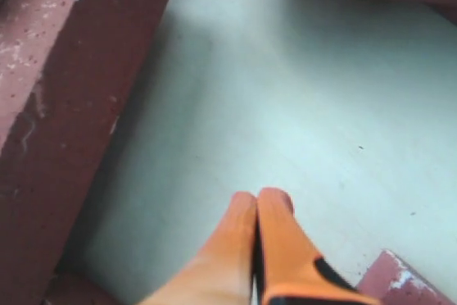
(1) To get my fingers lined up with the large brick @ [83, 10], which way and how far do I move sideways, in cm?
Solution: left by 7.7 centimetres
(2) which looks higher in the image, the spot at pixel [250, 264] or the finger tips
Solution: the finger tips
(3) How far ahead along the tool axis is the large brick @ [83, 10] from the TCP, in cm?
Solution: 8.4 centimetres
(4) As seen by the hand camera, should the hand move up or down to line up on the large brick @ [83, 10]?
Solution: up
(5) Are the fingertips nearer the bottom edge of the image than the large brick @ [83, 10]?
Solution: yes
